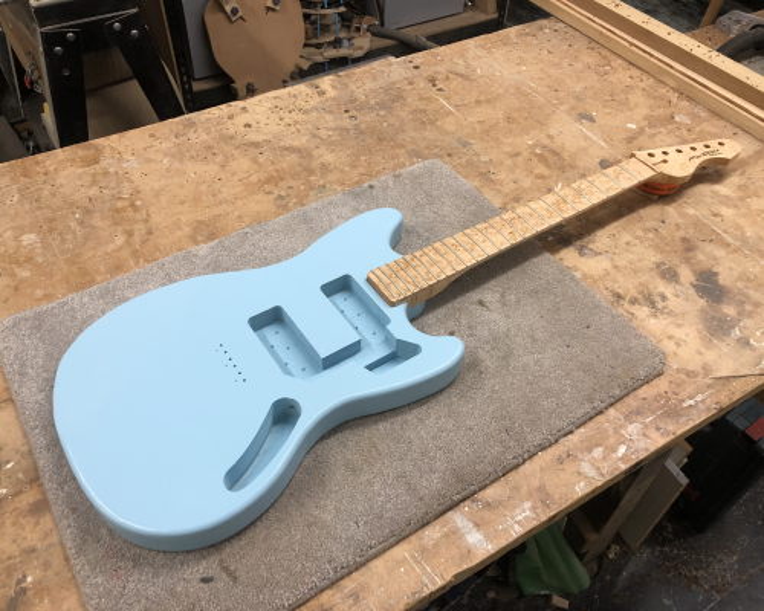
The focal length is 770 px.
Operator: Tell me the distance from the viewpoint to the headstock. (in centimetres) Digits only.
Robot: 107.5
